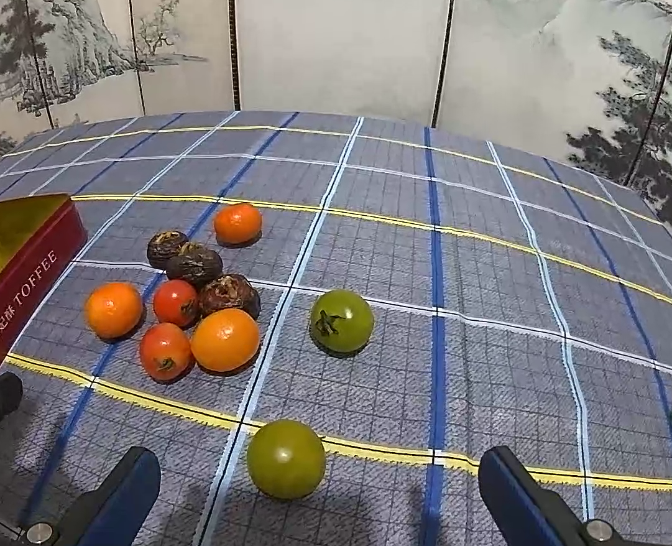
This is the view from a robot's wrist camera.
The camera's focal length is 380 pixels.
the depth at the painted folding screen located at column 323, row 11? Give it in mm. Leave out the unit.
734
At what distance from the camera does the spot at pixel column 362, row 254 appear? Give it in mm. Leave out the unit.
305
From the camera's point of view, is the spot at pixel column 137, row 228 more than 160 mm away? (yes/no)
yes
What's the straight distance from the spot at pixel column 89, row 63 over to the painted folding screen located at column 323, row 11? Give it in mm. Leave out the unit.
901
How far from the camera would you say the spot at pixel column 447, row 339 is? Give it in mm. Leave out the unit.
241
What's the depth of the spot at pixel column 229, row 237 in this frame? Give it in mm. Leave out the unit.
294
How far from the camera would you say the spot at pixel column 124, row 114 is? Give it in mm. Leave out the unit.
1150
